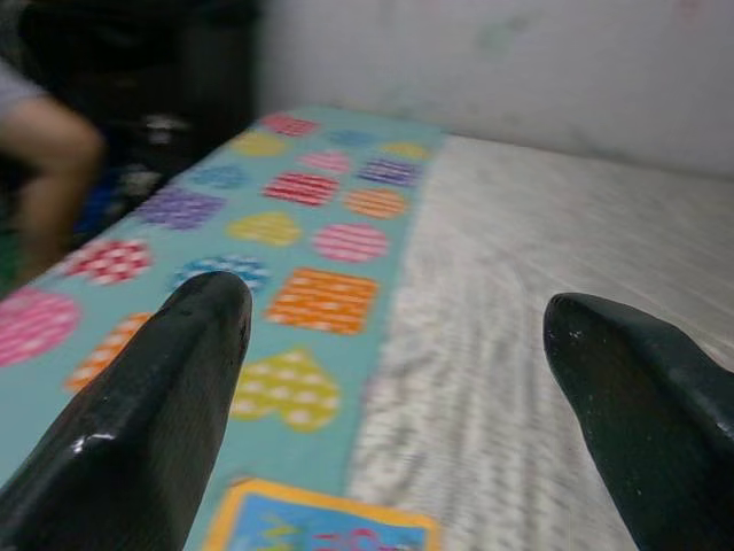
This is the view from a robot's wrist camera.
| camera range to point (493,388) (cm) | 54 |
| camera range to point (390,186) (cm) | 99 |
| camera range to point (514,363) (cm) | 58 |
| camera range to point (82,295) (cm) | 60 |
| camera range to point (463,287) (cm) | 71 |
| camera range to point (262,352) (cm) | 55 |
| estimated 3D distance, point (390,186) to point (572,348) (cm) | 92 |
